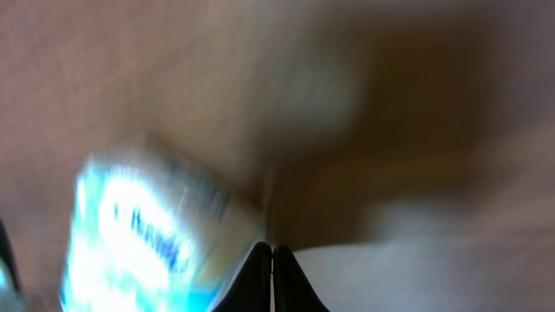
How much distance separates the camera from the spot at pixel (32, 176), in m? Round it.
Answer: It's roughly 0.13 meters from the lens.
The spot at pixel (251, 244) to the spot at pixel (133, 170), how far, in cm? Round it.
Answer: They're about 5 centimeters apart.
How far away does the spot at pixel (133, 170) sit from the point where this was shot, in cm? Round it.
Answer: I'd say 11 centimeters.
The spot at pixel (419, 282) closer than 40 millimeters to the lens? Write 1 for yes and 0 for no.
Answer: 0
